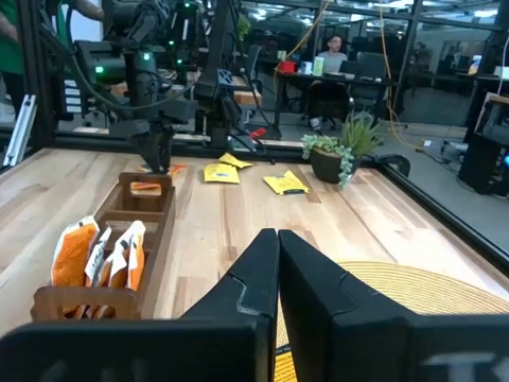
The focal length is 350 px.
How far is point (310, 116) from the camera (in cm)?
450.0
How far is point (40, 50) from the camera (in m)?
0.658
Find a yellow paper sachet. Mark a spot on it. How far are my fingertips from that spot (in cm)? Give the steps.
Where the fingertips would meet: at (284, 249), depth ~ 10.9 cm
Yellow paper sachet: at (221, 173), depth ~ 65.4 cm
Ahead = object depth - fingertip depth = 65.4 - 10.9 = 54.5 cm
Right of the fingertips ~ -6.6 cm
Down from the fingertips ~ -5.0 cm
Distance = sqrt(ahead**2 + right**2 + down**2) = sqrt(54.5**2 + (-6.6)**2 + (-5.0)**2) = 55.1 cm
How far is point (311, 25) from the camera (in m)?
4.142
